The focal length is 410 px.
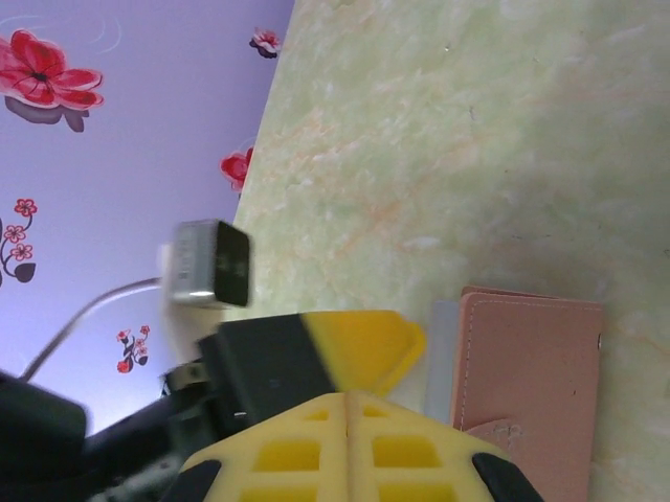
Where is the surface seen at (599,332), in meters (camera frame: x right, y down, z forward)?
(0.113, 0.035, 0.174)

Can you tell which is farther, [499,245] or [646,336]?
[499,245]

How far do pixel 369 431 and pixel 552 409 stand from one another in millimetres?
117

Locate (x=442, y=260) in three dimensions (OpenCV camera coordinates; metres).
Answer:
(0.066, 0.006, 0.259)

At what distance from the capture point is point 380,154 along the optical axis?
1.057ft

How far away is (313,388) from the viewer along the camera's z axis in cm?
13.6

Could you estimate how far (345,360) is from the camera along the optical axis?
14.2 centimetres

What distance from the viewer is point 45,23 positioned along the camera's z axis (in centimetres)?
42.1

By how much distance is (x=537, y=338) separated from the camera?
5.85 inches

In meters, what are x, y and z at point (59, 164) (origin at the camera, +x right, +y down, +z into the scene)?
(-0.312, -0.097, 0.452)

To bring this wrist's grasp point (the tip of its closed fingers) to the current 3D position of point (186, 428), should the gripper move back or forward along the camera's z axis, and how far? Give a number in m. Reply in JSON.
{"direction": "forward", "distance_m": 0.059}

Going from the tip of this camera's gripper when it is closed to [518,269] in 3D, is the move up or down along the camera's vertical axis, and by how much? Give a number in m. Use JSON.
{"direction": "up", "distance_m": 0.027}

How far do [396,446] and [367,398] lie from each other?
0.014 metres

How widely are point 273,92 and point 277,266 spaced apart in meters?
0.221

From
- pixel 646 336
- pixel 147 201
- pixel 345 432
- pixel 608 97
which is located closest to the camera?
pixel 345 432

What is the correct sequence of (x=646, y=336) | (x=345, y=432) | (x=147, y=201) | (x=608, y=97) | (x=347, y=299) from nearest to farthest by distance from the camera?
(x=345, y=432) → (x=646, y=336) → (x=608, y=97) → (x=347, y=299) → (x=147, y=201)

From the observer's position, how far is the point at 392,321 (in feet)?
0.522

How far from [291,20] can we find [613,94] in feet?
1.318

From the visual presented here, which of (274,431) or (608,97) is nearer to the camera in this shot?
(274,431)

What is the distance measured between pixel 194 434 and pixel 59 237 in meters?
0.423

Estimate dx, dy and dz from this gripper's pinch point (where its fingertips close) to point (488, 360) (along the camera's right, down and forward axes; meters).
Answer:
(0.049, 0.000, 0.043)

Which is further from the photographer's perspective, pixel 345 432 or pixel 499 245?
pixel 499 245

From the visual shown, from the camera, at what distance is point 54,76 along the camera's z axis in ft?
1.425

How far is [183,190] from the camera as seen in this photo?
0.537 metres

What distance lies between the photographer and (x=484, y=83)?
0.258 meters

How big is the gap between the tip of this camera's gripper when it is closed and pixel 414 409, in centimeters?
18.0

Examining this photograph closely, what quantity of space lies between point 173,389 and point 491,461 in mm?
139
